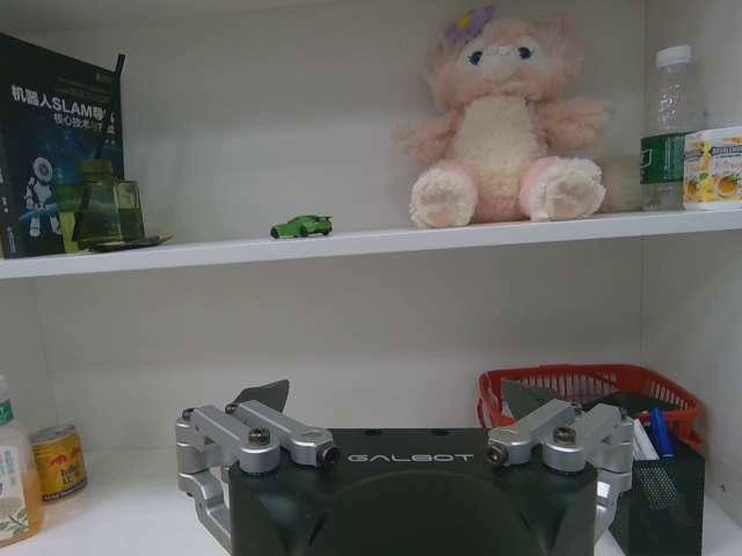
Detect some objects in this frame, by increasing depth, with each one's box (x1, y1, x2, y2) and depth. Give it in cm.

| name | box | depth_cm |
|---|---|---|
| white yellow fruit container | [684, 127, 742, 211] | 44.9 |
| black mesh pen holder | [611, 439, 705, 556] | 45.1 |
| blue pen | [650, 409, 675, 459] | 49.8 |
| clear plastic bottle | [641, 45, 704, 211] | 50.4 |
| green toy car | [270, 215, 333, 239] | 51.3 |
| pink plush toy | [398, 6, 610, 228] | 53.7 |
| green glass bottle | [73, 160, 144, 248] | 58.2 |
| black book | [0, 34, 124, 258] | 58.2 |
| gold drink can | [30, 425, 87, 502] | 63.3 |
| red plastic basket | [478, 365, 704, 452] | 69.3 |

